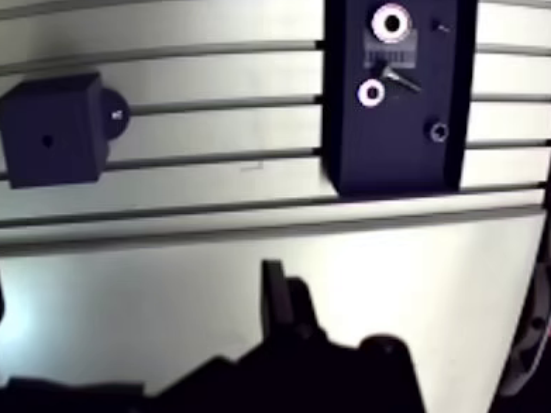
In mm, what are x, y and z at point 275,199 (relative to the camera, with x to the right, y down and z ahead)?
(0, -7, 522)

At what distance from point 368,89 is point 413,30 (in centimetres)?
7.0

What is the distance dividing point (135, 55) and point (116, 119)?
5.8 centimetres

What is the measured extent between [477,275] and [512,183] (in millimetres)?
111

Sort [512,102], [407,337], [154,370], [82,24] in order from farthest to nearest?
[407,337]
[154,370]
[512,102]
[82,24]

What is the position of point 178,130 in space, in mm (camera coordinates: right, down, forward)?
(-86, -68, 472)

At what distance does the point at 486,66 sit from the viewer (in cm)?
49.3

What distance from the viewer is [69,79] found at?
41.3 centimetres

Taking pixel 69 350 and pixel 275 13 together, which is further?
pixel 69 350

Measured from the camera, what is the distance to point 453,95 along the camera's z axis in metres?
0.488

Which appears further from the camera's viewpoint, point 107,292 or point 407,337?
point 407,337

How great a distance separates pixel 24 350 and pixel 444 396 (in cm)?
52.8

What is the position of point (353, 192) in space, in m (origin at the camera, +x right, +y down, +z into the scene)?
(0.073, -0.013, 0.509)

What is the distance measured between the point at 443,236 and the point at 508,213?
0.085 metres

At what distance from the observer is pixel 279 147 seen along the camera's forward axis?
1.621ft

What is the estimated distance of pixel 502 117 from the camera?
51.9cm

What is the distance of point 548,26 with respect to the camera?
0.484 m

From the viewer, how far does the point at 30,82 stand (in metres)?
0.419

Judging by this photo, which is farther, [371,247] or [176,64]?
[371,247]

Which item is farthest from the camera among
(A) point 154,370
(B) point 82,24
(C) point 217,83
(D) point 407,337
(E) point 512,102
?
(D) point 407,337

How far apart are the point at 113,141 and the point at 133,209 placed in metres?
0.070

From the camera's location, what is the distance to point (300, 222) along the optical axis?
0.532 metres

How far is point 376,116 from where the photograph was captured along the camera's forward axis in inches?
19.31
